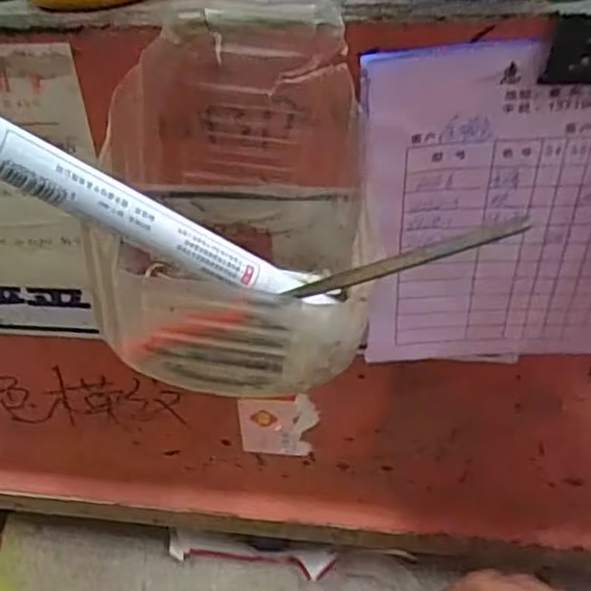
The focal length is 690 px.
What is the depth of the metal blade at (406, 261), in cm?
19.4
